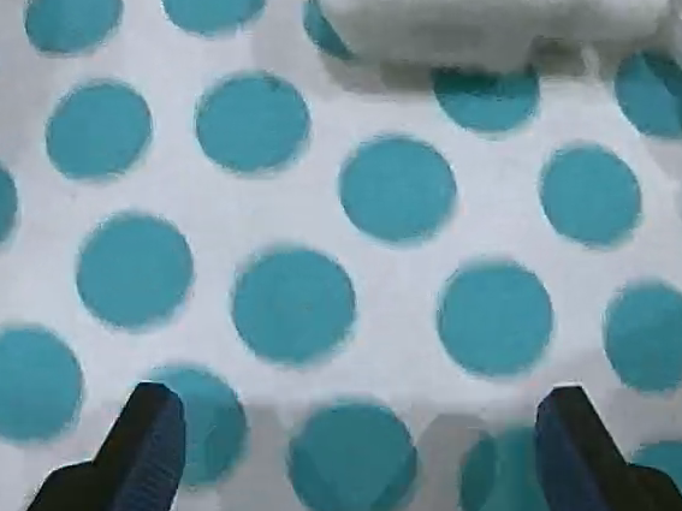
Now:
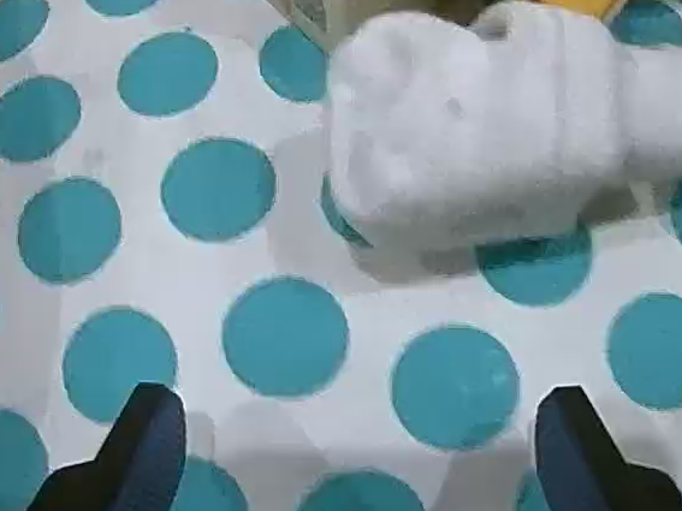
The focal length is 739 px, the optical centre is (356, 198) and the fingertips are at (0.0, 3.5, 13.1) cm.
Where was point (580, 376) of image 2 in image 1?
[513, 204]
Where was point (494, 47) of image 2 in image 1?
out of view
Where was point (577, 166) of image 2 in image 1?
out of view
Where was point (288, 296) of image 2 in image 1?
[260, 90]
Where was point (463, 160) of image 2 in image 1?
out of view
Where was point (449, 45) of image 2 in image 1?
out of view
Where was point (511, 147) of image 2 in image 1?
out of view
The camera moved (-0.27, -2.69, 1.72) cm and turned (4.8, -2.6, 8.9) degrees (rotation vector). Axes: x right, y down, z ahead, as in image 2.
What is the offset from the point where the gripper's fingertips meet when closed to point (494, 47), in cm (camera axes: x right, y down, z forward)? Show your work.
Match in image 1: out of view, so can't triangulate
Depth ~ 12.3 cm
Right of the camera = (x - centre x) * depth / focal length = (494 - 356) * 12.3 / 739 = 2.3 cm
Down from the camera = (y - centre y) * depth / focal length = (47 - 198) * 12.3 / 739 = -2.5 cm
From the fingertips = (right, down, depth) - fingertips = (2.3, -2.5, 12.3) - (0.0, 3.5, 13.1) = (2.3, -6.0, -0.8) cm
Would closing now pinch that exact spot? no
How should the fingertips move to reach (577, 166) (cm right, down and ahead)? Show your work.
Match in image 1: out of view, so can't triangulate
Depth ~ 11.8 cm
Right of the camera = (x - centre x) * depth / focal length = (577 - 356) * 11.8 / 739 = 3.5 cm
Down from the camera = (y - centre y) * depth / focal length = (166 - 198) * 11.8 / 739 = -0.5 cm
From the fingertips = (right, down, depth) - fingertips = (3.5, -0.5, 11.8) - (0.0, 3.5, 13.1) = (3.5, -4.0, -1.3) cm
Would closing now pinch that exact spot? no
